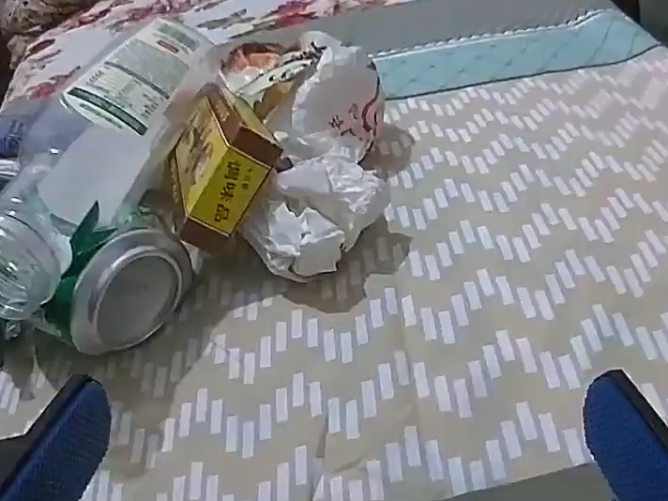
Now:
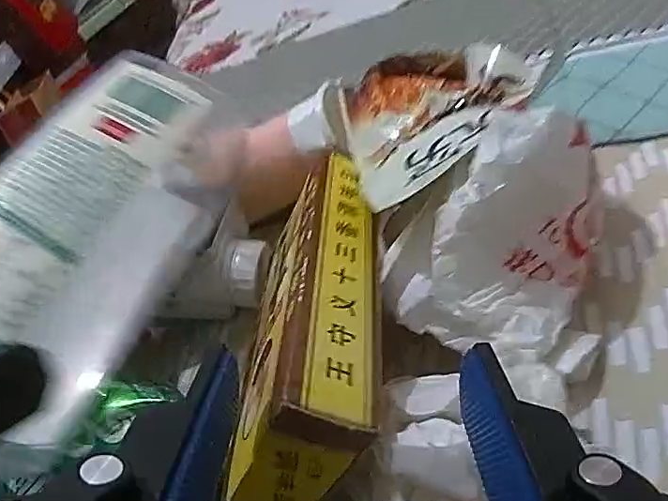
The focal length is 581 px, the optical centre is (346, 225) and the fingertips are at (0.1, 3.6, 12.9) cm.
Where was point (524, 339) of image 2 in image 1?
[343, 155]
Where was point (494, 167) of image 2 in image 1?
[329, 66]
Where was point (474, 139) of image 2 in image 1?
[312, 61]
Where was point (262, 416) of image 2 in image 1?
[219, 153]
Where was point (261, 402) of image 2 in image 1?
[214, 153]
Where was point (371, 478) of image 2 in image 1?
[267, 204]
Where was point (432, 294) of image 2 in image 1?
[291, 134]
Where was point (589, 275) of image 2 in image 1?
[375, 153]
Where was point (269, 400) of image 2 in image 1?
[224, 143]
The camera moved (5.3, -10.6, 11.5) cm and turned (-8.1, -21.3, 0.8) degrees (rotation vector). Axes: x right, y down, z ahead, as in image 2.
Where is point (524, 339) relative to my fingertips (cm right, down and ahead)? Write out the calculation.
Match in image 1: (343, 155)
Lens distortion: small
Corrected for the turn = (343, 155) rotated by (8.1, 21.3, -0.8) degrees = (571, 59)
Parallax in y = 59 - 339 = -280 px
Pixels from centre = 59 - 225 = -166 px
Depth = (focal length * move down - pixels from centre * move ahead) / parallax = (581 * (-10.6) - (-166) * 11.5) / (-280) = (-6158.6 - (-1909)) / (-280) = -4249.6 / (-280) = 15.2 cm
Right of the camera: about 4.9 cm
Down from the camera: about 3.1 cm
From the fingertips = (right, down, depth) - fingertips = (4.9, 3.1, 15.2) - (0.1, 3.6, 12.9) = (4.8, -0.5, 2.3) cm
Would closing now pinch that exact spot? no
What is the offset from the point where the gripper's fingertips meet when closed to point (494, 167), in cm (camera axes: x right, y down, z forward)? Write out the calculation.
Match in image 1: (329, 66)
Lens distortion: small
Corrected for the turn = (329, 66) rotated by (8.1, 21.3, -0.8) degrees = (556, -42)
Parallax in y = -42 - 167 = -209 px
Pixels from centre = -42 - 225 = -267 px
Depth = (focal length * move down - pixels from centre * move ahead) / parallax = (581 * (-10.6) - (-267) * 11.5) / (-209) = (-6158.6 - (-3070.5)) / (-209) = -3088.1 / (-209) = 14.8 cm
Right of the camera = (x - centre x) * depth / focal length = (494 - 346) * 14.8 / 581 = 3.8 cm
Down from the camera = (y - centre y) * depth / focal length = (167 - 225) * 14.8 / 581 = -1.5 cm
From the fingertips = (right, down, depth) - fingertips = (3.8, -1.5, 14.8) - (0.1, 3.6, 12.9) = (3.7, -5.1, 1.9) cm
Would closing now pinch that exact spot? no
